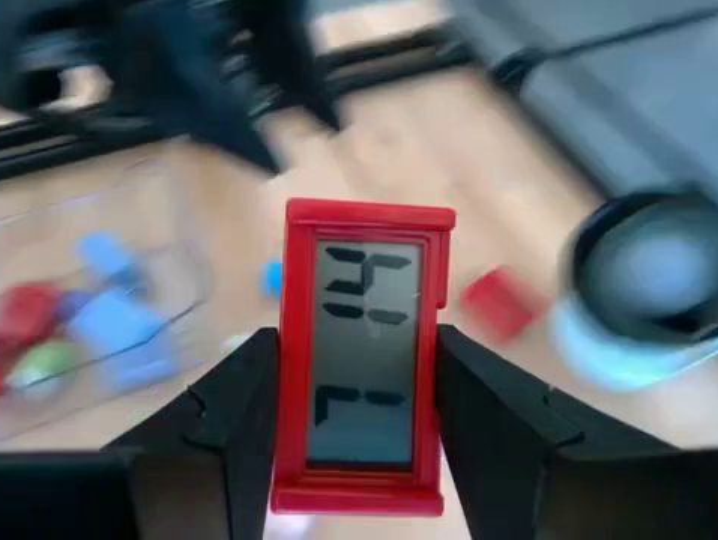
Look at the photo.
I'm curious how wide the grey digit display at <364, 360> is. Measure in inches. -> 0.8 inches
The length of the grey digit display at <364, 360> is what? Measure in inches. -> 1.8 inches
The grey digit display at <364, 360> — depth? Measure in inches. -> 3.9 inches
